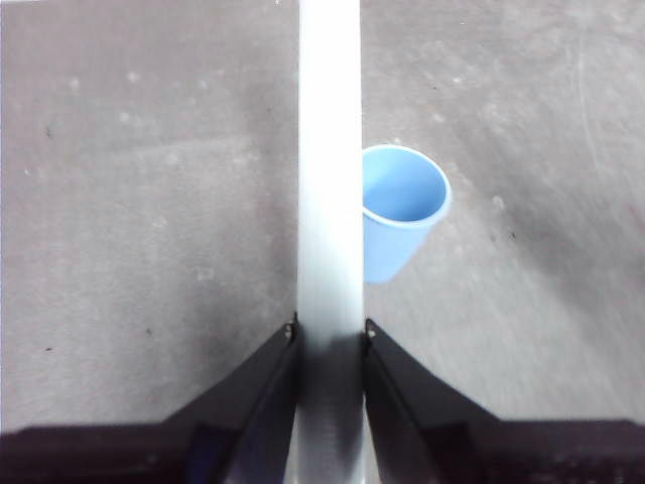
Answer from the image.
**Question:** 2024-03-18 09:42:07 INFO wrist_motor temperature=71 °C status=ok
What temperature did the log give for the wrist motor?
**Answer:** 71 °C

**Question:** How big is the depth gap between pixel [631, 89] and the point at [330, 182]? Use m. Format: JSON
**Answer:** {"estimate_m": 0.540}

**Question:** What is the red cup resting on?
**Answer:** The cup is blue; it's on a grey surface.

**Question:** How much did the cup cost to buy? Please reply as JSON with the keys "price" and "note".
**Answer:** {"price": null, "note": "The photo can't show what the cup cost."}

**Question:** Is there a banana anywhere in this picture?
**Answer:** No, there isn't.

